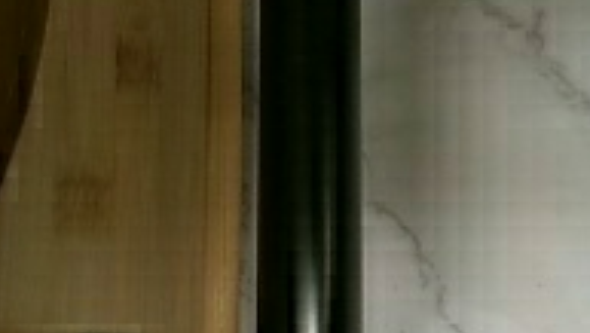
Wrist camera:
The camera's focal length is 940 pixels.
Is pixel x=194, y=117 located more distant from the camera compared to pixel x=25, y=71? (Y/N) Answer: Y
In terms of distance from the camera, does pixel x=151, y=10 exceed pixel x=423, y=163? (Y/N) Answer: N
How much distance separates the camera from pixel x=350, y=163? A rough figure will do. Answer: roughly 19 cm
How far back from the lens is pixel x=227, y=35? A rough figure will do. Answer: roughly 28 cm
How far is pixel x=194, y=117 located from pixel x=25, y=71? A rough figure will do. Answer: roughly 8 cm
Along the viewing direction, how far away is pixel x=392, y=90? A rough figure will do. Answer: roughly 28 cm
